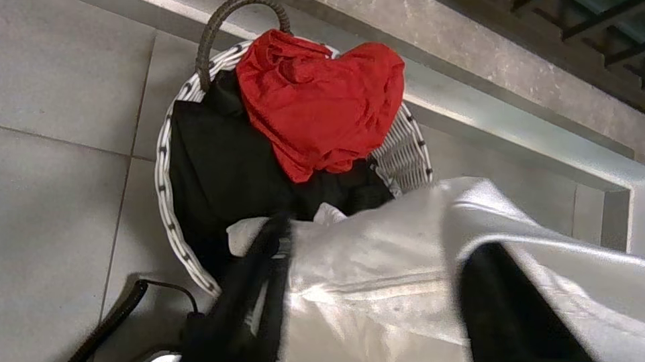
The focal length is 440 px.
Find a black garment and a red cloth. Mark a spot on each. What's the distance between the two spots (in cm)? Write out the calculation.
Black garment: pixel (233, 186), depth ≈ 51.7 cm
Red cloth: pixel (322, 101), depth ≈ 51.8 cm
Offset across the image ≈ 14.6 cm
Depth offset = 51.8 - 51.7 = 0.1 cm
Total distance = √(offset across the image² + depth offset²) = √(14.6² + 0.1²) = 14.6 cm
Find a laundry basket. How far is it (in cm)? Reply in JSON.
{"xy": [400, 161], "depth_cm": 67.4}
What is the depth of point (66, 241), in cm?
72.7
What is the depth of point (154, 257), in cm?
78.7
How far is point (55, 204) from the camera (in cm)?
72.1
